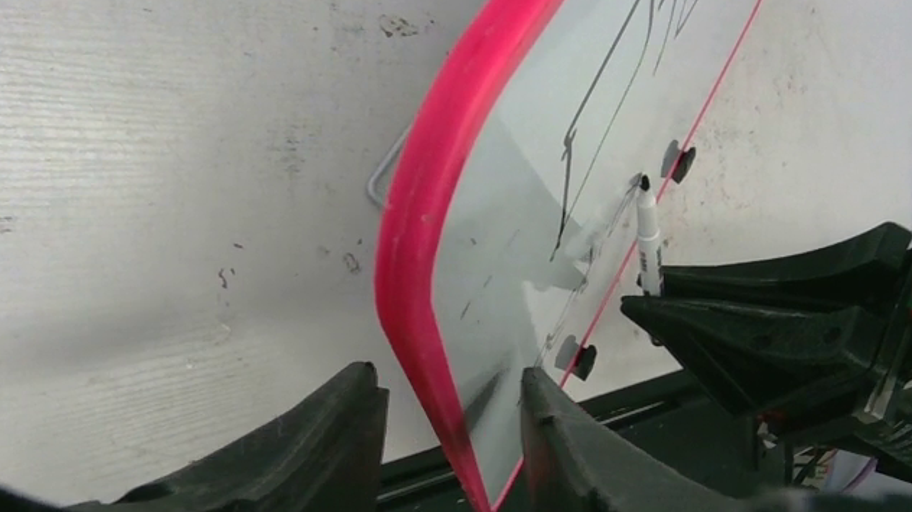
Tell me which way, left or right, the TCP should go for the white marker.
Answer: right
